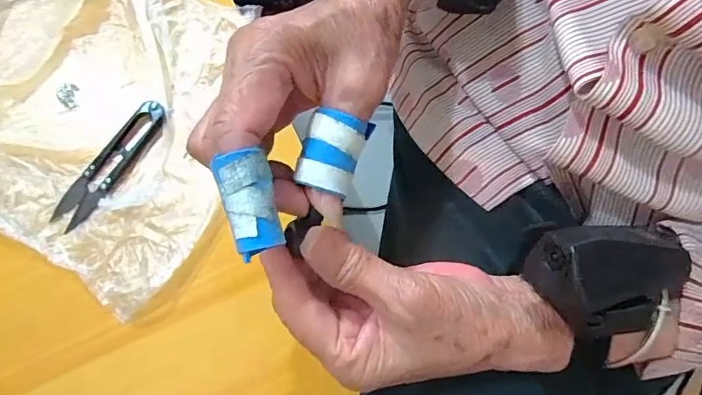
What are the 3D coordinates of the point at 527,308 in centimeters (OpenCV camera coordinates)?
(8.3, 5.3, 22.0)

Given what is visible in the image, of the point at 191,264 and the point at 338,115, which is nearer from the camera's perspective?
the point at 338,115

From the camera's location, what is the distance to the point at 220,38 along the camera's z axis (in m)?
0.333

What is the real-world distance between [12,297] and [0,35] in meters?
0.188

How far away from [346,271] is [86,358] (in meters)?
0.200

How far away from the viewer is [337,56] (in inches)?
7.69

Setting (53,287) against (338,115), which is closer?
(338,115)

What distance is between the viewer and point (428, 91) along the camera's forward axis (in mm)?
310

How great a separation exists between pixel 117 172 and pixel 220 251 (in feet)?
0.294

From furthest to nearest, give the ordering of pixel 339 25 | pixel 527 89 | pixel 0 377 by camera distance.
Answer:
1. pixel 0 377
2. pixel 527 89
3. pixel 339 25

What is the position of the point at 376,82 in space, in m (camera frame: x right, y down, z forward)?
(0.011, -0.050, 0.201)

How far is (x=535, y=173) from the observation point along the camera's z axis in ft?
0.934

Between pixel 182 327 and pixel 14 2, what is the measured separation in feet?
0.871

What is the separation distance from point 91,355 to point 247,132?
0.708 feet

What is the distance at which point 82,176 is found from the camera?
0.314m

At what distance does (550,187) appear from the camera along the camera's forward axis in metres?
0.284

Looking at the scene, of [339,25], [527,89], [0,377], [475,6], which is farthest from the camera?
[0,377]

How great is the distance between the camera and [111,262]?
0.304 m

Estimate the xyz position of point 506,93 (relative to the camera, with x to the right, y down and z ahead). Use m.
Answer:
(0.091, -0.061, 0.274)

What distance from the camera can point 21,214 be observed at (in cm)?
30.7

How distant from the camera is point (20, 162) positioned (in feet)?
1.028

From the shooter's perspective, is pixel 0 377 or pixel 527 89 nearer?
pixel 527 89

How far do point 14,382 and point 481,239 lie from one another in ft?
0.990
